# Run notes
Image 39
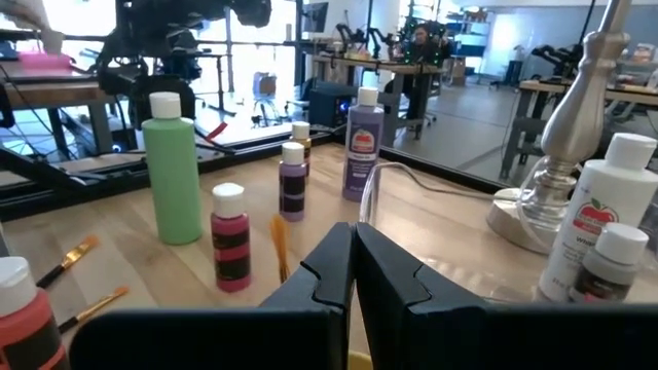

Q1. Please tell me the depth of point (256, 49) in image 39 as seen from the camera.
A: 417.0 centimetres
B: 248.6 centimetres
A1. A: 417.0 centimetres

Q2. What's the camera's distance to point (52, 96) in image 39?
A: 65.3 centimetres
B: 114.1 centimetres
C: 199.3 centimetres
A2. B: 114.1 centimetres

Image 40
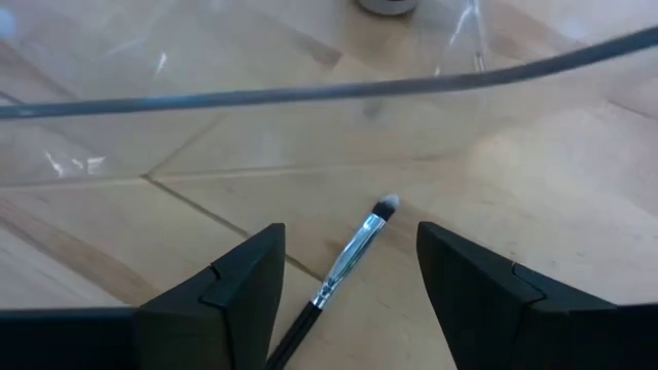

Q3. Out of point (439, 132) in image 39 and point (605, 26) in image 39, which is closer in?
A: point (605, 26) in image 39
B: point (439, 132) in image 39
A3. A: point (605, 26) in image 39

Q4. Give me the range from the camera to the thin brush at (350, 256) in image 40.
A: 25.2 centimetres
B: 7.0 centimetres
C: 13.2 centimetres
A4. C: 13.2 centimetres

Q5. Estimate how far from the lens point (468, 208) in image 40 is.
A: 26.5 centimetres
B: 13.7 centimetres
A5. B: 13.7 centimetres

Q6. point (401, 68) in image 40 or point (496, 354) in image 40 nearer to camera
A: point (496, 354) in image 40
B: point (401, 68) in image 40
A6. A: point (496, 354) in image 40

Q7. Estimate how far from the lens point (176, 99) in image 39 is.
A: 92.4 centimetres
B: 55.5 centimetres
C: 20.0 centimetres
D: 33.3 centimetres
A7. D: 33.3 centimetres

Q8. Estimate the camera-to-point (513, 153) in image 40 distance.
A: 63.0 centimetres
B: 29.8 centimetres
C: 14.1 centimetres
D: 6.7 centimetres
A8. C: 14.1 centimetres

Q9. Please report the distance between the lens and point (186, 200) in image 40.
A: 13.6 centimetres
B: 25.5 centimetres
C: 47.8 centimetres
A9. A: 13.6 centimetres

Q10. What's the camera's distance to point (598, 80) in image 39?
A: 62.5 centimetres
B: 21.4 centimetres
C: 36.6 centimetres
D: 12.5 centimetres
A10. C: 36.6 centimetres

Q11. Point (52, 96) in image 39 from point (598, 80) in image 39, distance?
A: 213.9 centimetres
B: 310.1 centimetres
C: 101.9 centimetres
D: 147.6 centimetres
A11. D: 147.6 centimetres

